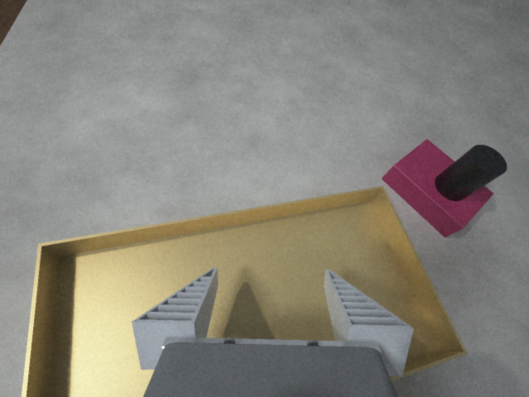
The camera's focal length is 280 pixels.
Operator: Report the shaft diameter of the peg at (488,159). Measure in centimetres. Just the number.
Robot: 2.8
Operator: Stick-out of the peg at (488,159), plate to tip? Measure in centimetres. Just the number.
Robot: 4.1
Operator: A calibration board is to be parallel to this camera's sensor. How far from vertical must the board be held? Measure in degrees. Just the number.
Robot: 60
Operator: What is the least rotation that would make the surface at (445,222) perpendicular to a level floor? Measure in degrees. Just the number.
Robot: 0
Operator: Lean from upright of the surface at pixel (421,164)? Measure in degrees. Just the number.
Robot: 90
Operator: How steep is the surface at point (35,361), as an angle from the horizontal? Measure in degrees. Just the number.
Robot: 90
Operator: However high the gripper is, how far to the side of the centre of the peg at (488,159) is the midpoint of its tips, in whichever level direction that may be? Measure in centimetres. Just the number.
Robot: 18.4
